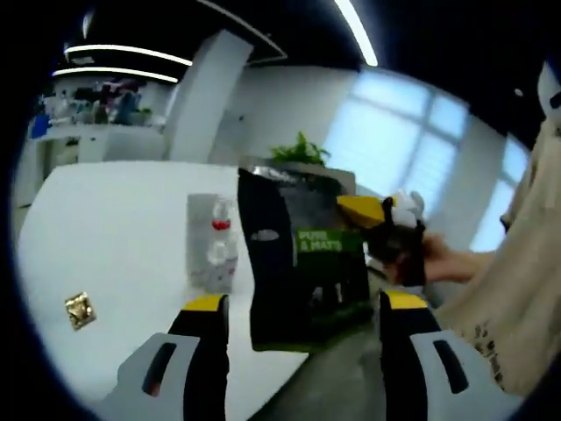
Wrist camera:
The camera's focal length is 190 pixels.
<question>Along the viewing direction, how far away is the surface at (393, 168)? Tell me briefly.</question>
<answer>2.00 m or so.</answer>
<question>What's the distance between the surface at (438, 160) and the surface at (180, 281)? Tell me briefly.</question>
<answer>Around 2.50 m, point to point.</answer>
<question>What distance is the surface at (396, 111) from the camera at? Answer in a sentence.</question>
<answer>I'd estimate 1.85 m.</answer>
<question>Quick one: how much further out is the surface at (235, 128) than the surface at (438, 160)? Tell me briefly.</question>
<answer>1.35 m.</answer>
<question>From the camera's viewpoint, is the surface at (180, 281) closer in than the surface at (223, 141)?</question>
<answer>Yes.</answer>
